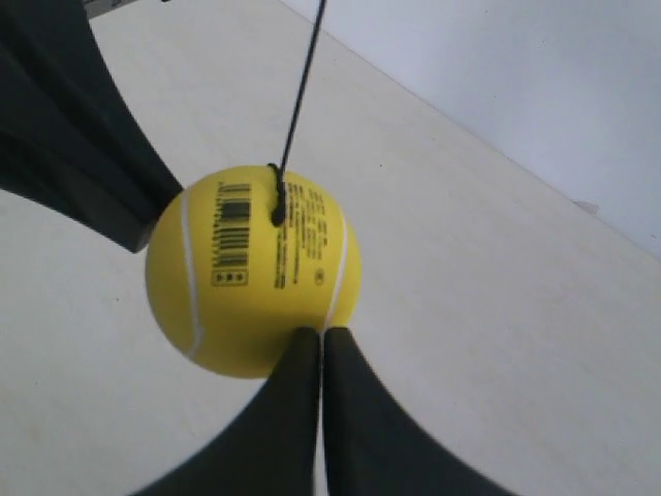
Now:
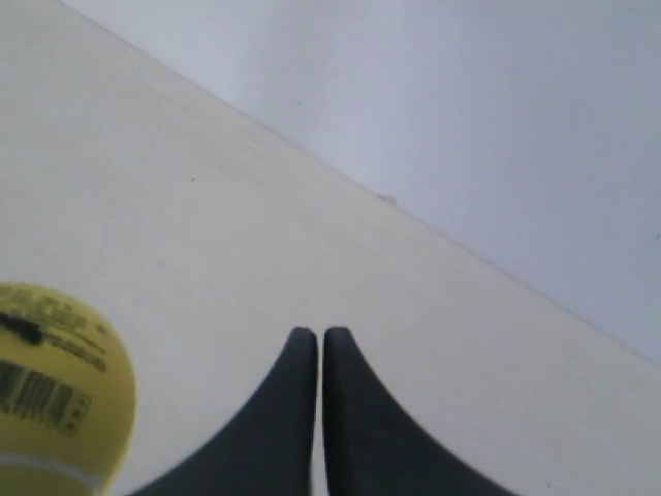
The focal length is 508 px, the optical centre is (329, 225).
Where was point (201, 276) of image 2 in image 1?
[388, 257]
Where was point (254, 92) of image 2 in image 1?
[446, 78]
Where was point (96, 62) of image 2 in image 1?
[297, 44]
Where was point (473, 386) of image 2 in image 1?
out of view
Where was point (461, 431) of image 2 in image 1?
out of view
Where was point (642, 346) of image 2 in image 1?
out of view
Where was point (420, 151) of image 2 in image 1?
[636, 152]
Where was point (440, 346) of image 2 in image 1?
[644, 374]
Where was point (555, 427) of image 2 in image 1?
out of view
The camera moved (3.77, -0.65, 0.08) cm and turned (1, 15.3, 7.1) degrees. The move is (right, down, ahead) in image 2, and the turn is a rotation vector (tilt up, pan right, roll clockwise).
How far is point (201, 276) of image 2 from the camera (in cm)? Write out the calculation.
Same point in image 1: (388, 257)
Lens distortion: small
With the camera's turn undone = (388, 257) rotated by (-1, -15.3, -7.1) degrees = (256, 267)
Parallax in x = 256 − 201 = 55 px
Pixels from centre = 256 − 329 = -73 px
Depth = (focal length × move right − pixels from centre × move ahead) / parallax = (508 × 3.77 − (-73) × 0.08) / 55 = (1915.16 − (-5.84)) / 55 = 1921 / 55 = 34.9 cm
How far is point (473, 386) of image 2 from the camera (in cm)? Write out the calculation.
Same point in image 1: out of view, so can't triangulate
Depth by eye ≈ 34.8 cm
